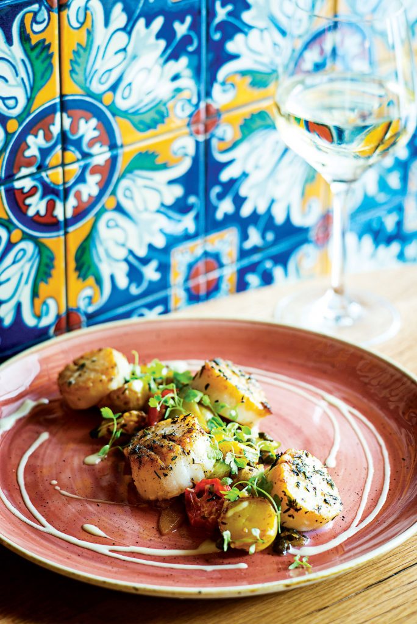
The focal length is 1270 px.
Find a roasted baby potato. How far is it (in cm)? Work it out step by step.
Position in the image: (250, 523)
Endpoints: (222, 511), (276, 535)
Span in the image = √((276 − 222)² + (535 − 511)²) = 59 px
Real span ≈ 2.7 cm
Depth = focal length × real span ÷ span in the image = 1270 × 2.7 ÷ 59 = 58.1 cm
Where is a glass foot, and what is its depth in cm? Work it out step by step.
Position in the image: (341, 314)
Endpoints: (277, 306), (399, 323)
Span in the image = √((399 − 277)² + (323 − 306)²) = 123 px
Real span ≈ 8.1 cm
Depth = focal length × real span ÷ span in the image = 1270 × 8.1 ÷ 123 = 83.6 cm
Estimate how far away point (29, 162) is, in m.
0.720
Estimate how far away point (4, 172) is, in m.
0.708
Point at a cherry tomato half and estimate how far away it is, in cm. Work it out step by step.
Position in the image: (205, 503)
Endpoints: (199, 528), (211, 478)
Span in the image = √((211 − 199)² + (528 − 478)²) = 51 px
Real span ≈ 2.4 cm
Depth = focal length × real span ÷ span in the image = 1270 × 2.4 ÷ 51 = 59.8 cm
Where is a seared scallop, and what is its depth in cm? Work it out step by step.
Position in the image: (170, 457)
Endpoints: (136, 487), (203, 429)
Span in the image = √((203 − 136)² + (487 − 429)²) = 89 px
Real span ≈ 4.3 cm
Depth = focal length × real span ÷ span in the image = 1270 × 4.3 ÷ 89 = 61.4 cm
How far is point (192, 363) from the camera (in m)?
0.741
